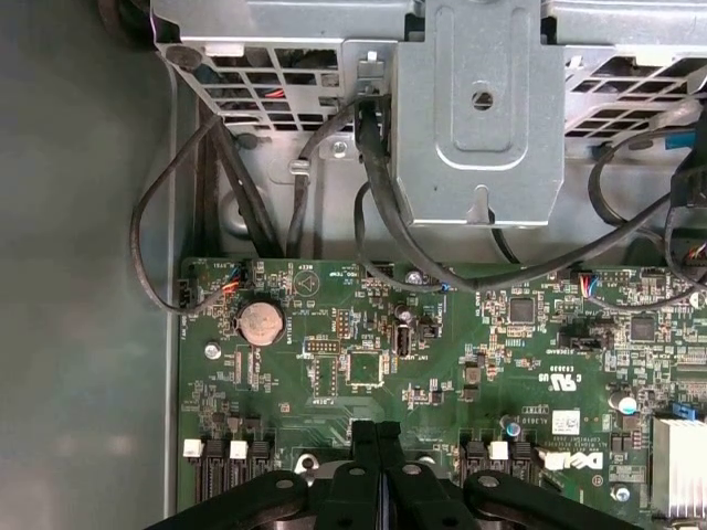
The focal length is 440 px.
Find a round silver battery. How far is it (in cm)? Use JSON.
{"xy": [262, 320], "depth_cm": 20.2}
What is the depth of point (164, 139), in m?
0.192
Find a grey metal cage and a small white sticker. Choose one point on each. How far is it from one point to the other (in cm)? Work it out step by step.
Grey metal cage: pixel (481, 110), depth ≈ 12.5 cm
Small white sticker: pixel (566, 420), depth ≈ 20.7 cm
Offset in the image plane ≈ 13.4 cm
Depth offset = 20.7 - 12.5 = 8.2 cm
Straight-line distance = √(offset in the image plane² + depth offset²) = √(13.4² + 8.2²) = 15.7 cm
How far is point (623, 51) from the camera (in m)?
0.131
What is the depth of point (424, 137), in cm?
12.6
